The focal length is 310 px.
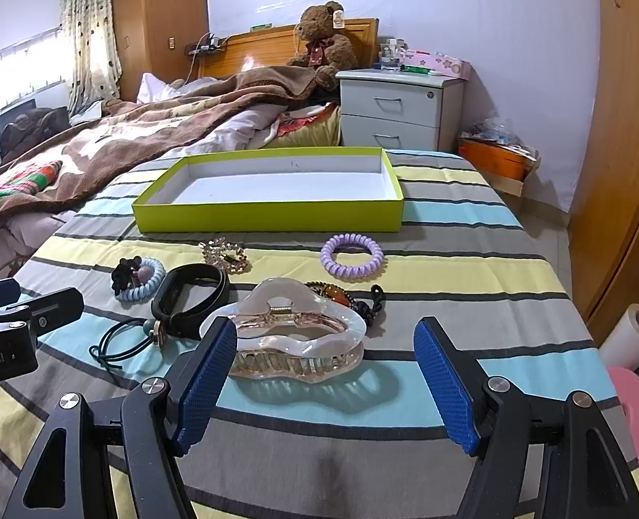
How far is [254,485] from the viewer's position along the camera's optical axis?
0.391ft

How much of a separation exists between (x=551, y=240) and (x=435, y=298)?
1258 millimetres

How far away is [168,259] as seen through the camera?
0.263 metres

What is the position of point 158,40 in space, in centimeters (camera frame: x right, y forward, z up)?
(-115.0, 158.2, 152.8)

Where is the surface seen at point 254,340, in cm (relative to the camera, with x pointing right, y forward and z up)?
(-3.4, 15.5, -4.2)

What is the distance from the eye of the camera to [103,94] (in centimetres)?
195.0

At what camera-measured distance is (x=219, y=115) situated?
2.963ft

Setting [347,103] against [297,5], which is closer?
[347,103]

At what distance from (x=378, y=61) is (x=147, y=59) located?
160.9 cm

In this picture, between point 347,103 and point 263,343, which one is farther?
point 347,103

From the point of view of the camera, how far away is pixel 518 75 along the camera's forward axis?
38.20 inches

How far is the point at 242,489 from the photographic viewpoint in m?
0.117

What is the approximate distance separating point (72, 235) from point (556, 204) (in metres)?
1.681

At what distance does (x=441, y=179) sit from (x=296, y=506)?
1.261 ft

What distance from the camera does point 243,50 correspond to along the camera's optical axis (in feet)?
5.427

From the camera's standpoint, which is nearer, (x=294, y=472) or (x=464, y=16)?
(x=294, y=472)

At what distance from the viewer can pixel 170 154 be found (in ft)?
2.212
